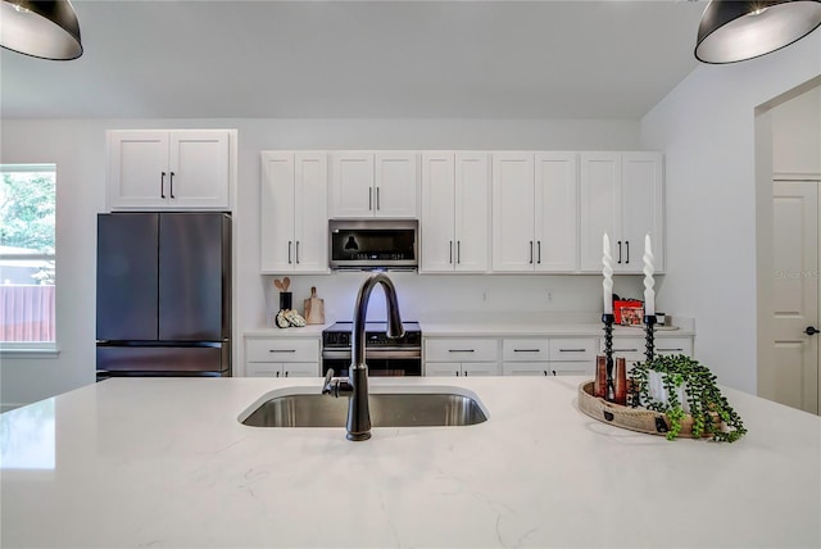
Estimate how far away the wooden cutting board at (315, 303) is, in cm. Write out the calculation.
Edge pixels: (314, 286), (314, 325)
Real span ≈ 34.5 cm
Apparent span = 325 − 286 = 39 px
Focal length ≈ 400 px
Depth = focal length × real span / apparent span = 400 × 34.5 / 39 = 353.8 cm
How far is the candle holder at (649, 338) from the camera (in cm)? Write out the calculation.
Edge pixels: (649, 315), (651, 361)
Real span ≈ 12.7 cm
Apparent span = √((651 − 649)² + (361 − 315)²) = 46 px
Depth = focal length × real span / apparent span = 400 × 12.7 / 46 = 110.4 cm
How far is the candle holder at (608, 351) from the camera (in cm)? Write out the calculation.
Edge pixels: (607, 313), (609, 401)
Real span ≈ 25.2 cm
Apparent span = √((609 − 607)² + (401 − 313)²) = 88 px
Depth = focal length × real span / apparent span = 400 × 25.2 / 88 = 114.5 cm
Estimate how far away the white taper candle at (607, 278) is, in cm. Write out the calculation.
Edge pixels: (606, 233), (608, 314)
Real span ≈ 24.0 cm
Apparent span = √((608 − 606)² + (314 − 233)²) = 81 px
Depth = focal length × real span / apparent span = 400 × 24.0 / 81 = 118.5 cm
